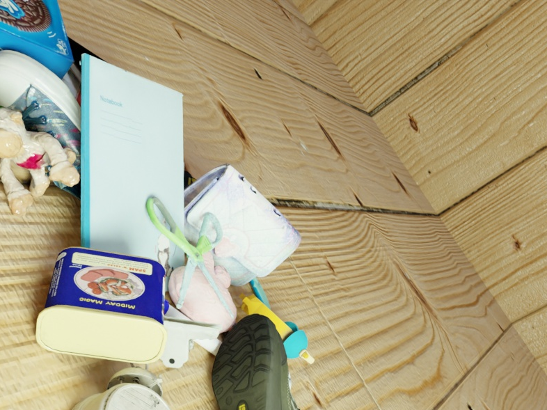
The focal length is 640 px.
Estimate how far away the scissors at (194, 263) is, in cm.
75.2
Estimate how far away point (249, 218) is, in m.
0.831
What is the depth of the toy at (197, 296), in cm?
79.2
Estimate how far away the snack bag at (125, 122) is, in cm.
87.9
